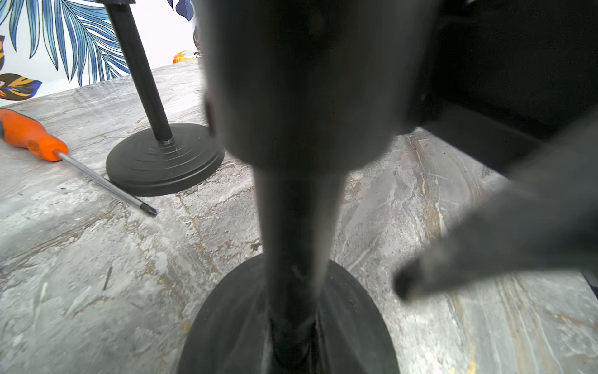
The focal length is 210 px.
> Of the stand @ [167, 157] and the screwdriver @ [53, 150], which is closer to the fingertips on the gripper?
the stand
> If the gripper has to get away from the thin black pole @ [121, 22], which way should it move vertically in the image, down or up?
down
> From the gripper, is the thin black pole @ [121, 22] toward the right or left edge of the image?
left
